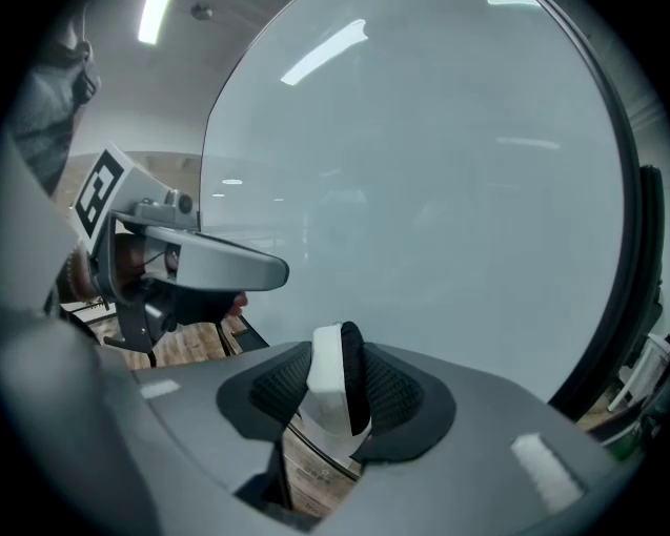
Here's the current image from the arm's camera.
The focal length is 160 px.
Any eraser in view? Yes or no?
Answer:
Yes
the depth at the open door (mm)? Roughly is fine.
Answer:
Can't see any open door
